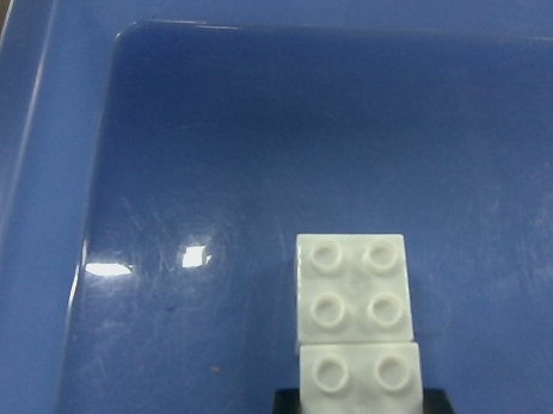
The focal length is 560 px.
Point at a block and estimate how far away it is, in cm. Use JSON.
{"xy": [360, 388], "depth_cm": 14.6}
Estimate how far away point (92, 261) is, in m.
0.17
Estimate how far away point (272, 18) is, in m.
0.22
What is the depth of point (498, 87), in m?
0.22
